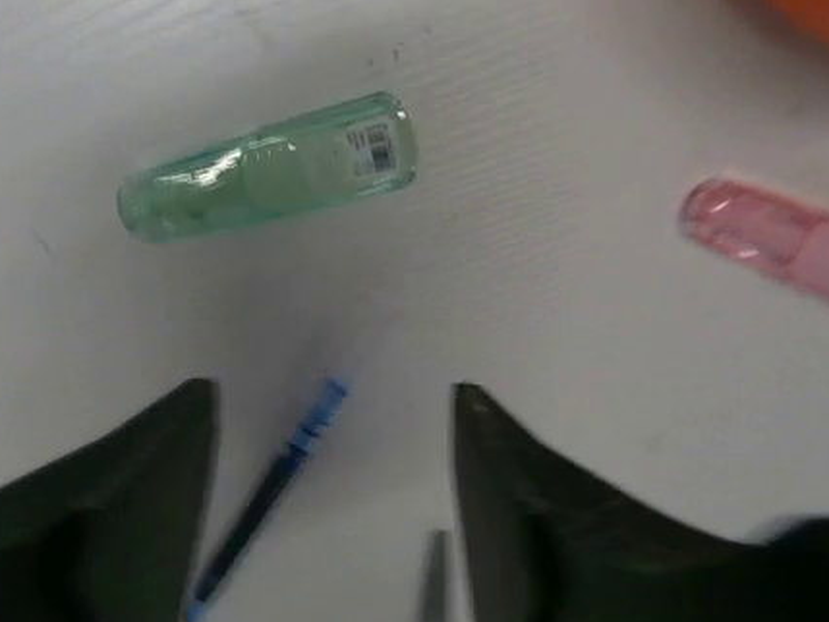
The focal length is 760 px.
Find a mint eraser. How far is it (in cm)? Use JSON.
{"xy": [267, 170], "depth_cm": 21.7}
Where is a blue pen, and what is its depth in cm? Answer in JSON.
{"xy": [263, 499], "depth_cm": 26.1}
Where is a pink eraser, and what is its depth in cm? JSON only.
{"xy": [802, 246], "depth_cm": 23.7}
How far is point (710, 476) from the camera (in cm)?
28.1
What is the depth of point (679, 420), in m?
0.270
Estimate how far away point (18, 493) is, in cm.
9.0
